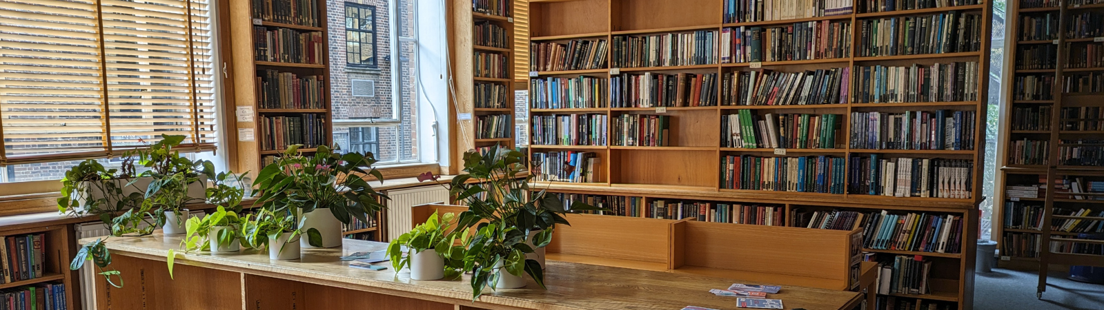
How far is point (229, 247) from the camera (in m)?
2.510
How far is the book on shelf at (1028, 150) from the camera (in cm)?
610.9
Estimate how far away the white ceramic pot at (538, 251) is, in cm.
206.1
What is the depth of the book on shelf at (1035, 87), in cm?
603.5
